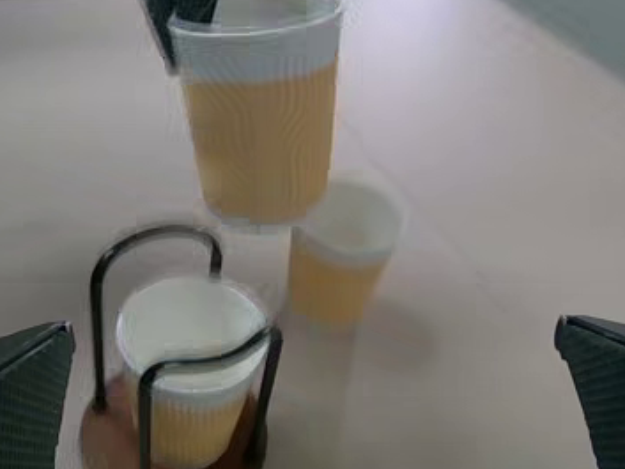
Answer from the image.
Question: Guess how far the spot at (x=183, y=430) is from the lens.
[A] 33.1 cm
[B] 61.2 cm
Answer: A

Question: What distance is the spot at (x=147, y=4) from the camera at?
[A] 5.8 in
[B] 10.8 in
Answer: B

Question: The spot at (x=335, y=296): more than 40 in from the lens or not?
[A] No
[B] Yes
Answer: A

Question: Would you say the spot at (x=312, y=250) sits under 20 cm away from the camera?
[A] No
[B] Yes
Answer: A

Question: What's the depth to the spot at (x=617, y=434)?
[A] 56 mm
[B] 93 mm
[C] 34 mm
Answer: B

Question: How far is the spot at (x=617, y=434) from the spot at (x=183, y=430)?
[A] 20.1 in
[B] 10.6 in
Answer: B

